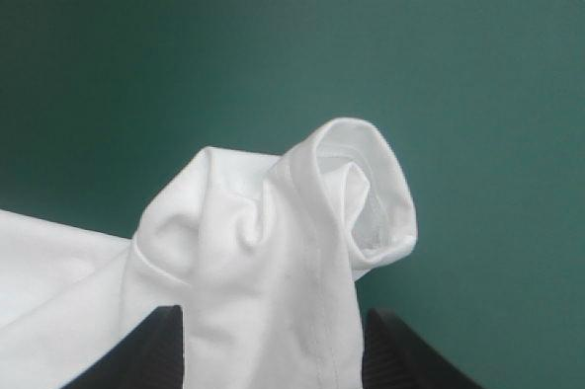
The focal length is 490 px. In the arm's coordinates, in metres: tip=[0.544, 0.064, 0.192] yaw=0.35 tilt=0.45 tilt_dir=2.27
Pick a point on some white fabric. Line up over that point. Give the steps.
White fabric: at (254, 241)
Going straight down, the gripper lands at: (306, 297)
Error right in the picture: about -0.018 m
Error up in the picture: about 0.026 m
Picture right, in the arm's axes = (cos(yaw), sin(yaw)) = (cos(0.35), sin(0.35)) = (0.939, 0.343)
Picture up, in the arm's axes = (-sin(yaw), cos(yaw)) = (-0.343, 0.939)
Move = error right * picture right + error up * picture up = -0.018 * (0.939, 0.343) + 0.026 * (-0.343, 0.939) = (-0.026, 0.018) m
Goal = tip + move = (0.544, 0.064) + (-0.026, 0.018) = (0.518, 0.082) m
Length of the move = sqrt((-0.026)^2 + 0.018^2) = 0.032 m
Lined up before the move (within 0.02 m)? 0.032 >= 0.02, so no
